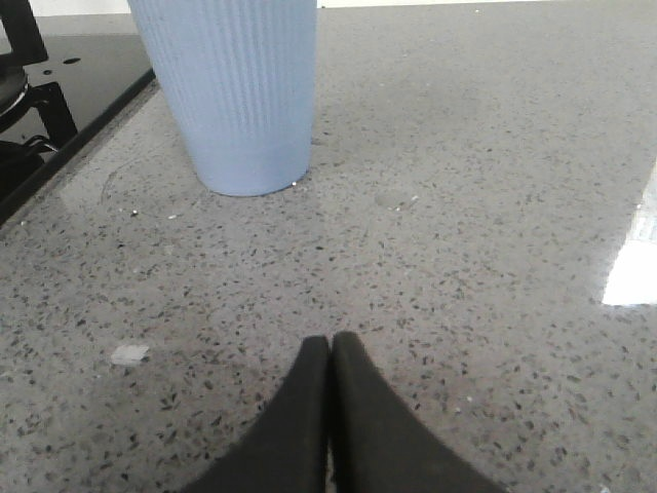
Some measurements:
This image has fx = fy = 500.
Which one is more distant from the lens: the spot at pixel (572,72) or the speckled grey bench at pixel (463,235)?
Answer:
the spot at pixel (572,72)
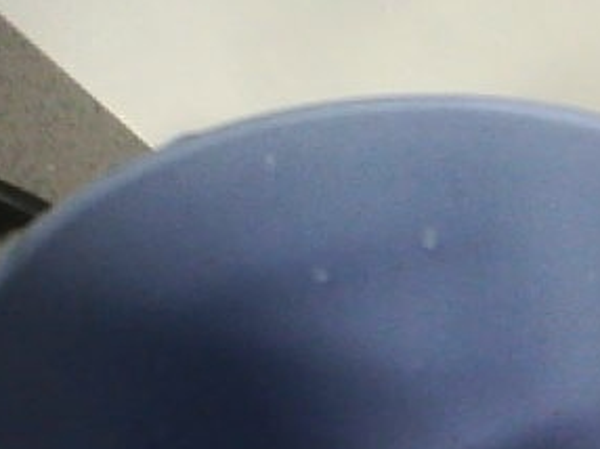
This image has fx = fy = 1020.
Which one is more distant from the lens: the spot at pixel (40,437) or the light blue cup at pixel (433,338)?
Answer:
the light blue cup at pixel (433,338)
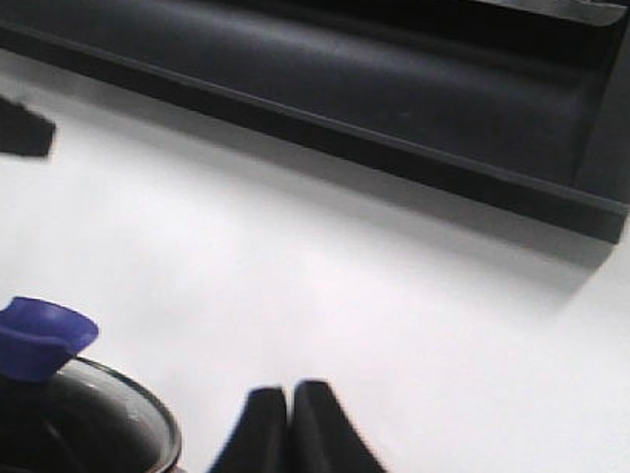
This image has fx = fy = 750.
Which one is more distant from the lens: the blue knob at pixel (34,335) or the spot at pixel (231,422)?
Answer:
the spot at pixel (231,422)
